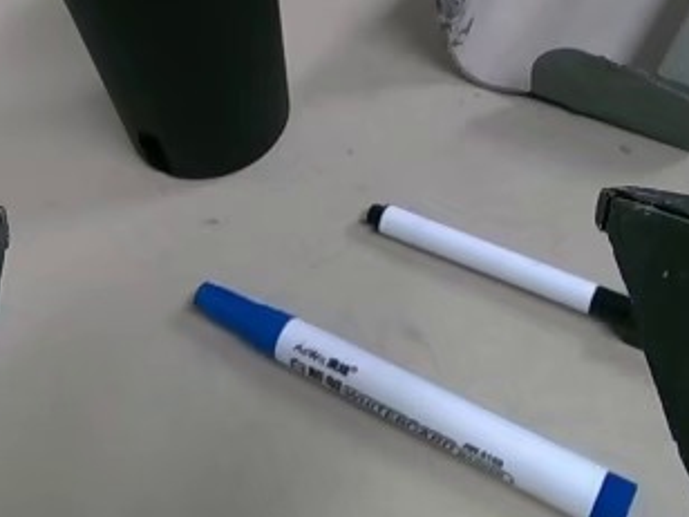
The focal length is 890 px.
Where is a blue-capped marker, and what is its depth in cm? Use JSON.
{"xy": [576, 484], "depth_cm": 19.2}
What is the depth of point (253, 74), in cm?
26.9
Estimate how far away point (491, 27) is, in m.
0.301
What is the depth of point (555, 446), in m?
0.200
